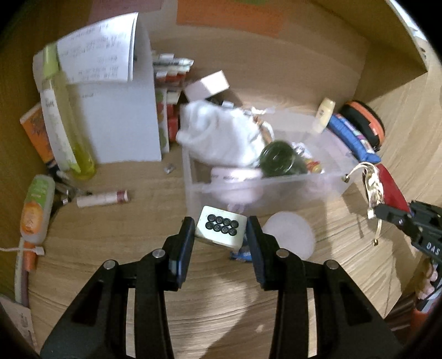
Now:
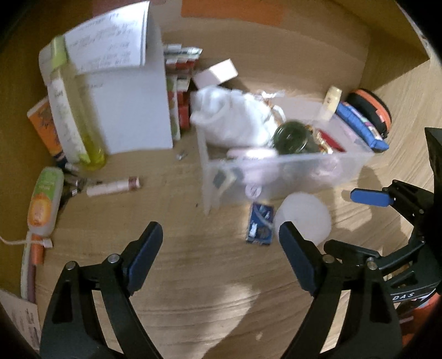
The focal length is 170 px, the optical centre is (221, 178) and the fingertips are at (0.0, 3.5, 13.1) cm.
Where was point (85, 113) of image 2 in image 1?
[76, 123]
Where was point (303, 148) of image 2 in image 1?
[290, 168]
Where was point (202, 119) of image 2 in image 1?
[188, 138]
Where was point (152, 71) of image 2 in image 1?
[141, 84]
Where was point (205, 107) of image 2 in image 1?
[192, 124]
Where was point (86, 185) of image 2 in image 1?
[76, 195]
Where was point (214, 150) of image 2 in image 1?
[201, 165]
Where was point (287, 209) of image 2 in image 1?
[271, 228]
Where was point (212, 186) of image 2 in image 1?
[196, 205]
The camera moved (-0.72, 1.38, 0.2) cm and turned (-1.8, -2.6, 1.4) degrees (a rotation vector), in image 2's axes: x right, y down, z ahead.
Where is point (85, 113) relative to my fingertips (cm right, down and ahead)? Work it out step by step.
Match in image 1: (76, 123)
Lens distortion: too large to triangulate
Estimated depth ≈ 17.5 cm
Right of the camera ≈ -19.7 cm
Down from the camera ≈ -9.5 cm
Offset = (right, down, depth) - fingertips = (-19.7, -9.5, 17.5) - (0.0, 3.5, 13.1) = (-19.7, -13.0, 4.4) cm
Is that point where the fingertips would close? no
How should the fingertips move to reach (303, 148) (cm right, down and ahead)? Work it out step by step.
Match in image 1: (290, 168)
Lens distortion: too large to triangulate
Estimated depth ≈ 14.7 cm
Right of the camera ≈ 7.8 cm
Down from the camera ≈ -2.9 cm
Offset = (right, down, depth) - fingertips = (7.8, -2.9, 14.7) - (0.0, 3.5, 13.1) = (7.8, -6.4, 1.6) cm
Is that point where the fingertips would close? no
